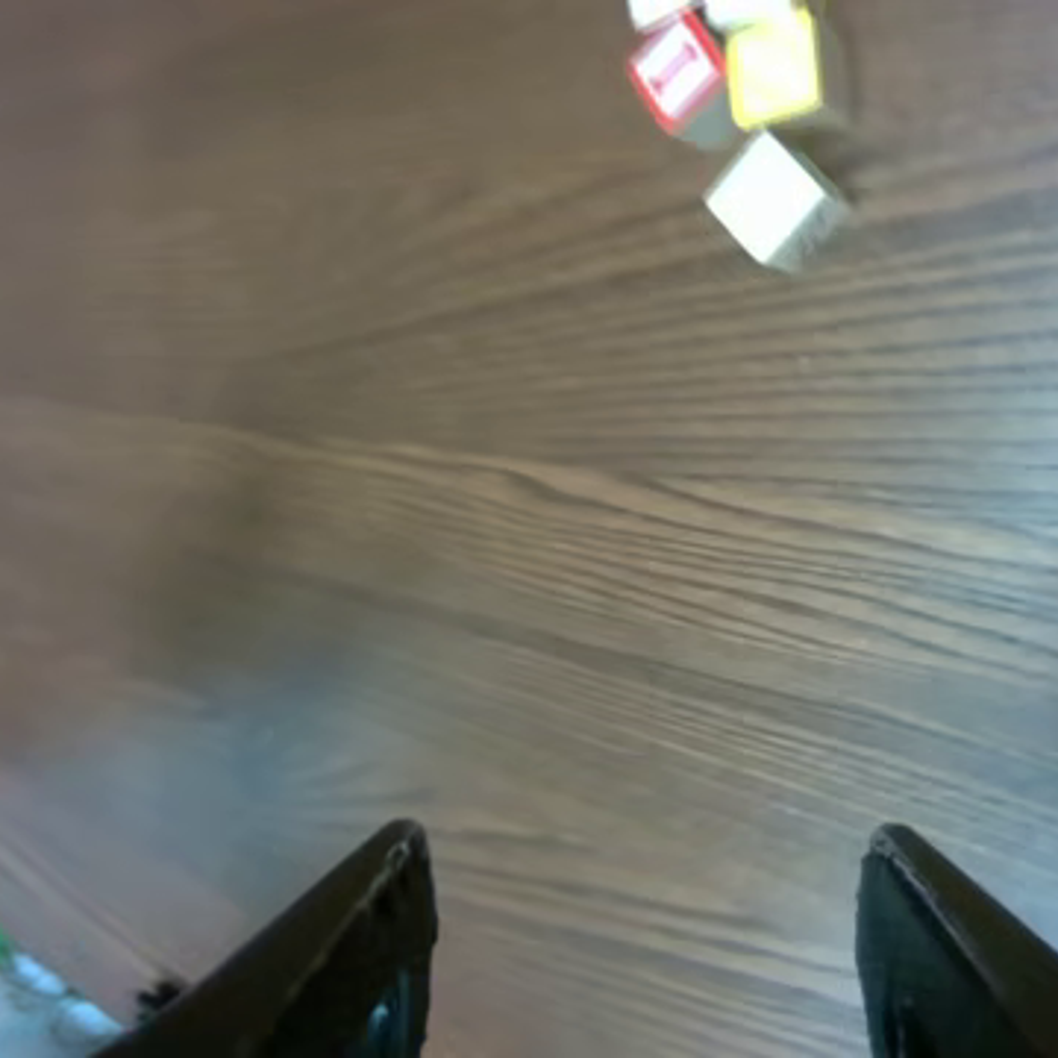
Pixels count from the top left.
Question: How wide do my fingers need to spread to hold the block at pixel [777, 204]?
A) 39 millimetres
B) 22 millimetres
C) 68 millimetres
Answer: A

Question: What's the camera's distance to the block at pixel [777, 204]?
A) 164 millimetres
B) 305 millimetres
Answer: B

